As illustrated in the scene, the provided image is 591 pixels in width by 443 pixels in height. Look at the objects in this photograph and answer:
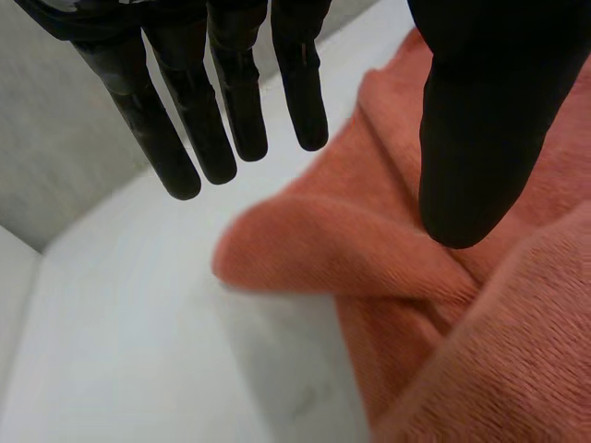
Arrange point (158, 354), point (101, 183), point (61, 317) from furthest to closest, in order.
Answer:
point (101, 183) → point (61, 317) → point (158, 354)

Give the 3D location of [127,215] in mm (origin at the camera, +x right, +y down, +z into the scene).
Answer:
(-254, -14, 544)

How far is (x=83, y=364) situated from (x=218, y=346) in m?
0.160

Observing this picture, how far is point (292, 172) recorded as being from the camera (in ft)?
1.346

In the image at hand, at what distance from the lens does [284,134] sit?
487 mm

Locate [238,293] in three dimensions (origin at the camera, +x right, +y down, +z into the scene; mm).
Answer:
(-48, 57, 299)

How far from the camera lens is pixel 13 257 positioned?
1.806ft

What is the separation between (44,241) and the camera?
0.631m

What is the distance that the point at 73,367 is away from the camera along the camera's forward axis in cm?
33.9

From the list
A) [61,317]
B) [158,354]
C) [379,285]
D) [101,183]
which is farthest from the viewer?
[101,183]

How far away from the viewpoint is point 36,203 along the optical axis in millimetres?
607

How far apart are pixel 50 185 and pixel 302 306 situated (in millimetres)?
559

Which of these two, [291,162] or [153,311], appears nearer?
[153,311]

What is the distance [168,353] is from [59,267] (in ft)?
1.153

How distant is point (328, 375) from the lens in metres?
0.214

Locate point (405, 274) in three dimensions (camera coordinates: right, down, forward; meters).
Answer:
(0.066, 0.030, 0.220)

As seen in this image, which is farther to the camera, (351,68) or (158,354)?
(351,68)

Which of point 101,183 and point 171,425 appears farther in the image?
point 101,183

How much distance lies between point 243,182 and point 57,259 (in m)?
0.342

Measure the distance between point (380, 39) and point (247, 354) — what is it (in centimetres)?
54.0

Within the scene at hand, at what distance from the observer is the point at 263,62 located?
68.3 cm

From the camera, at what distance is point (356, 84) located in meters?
0.497

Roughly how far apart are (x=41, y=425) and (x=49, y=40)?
0.520m
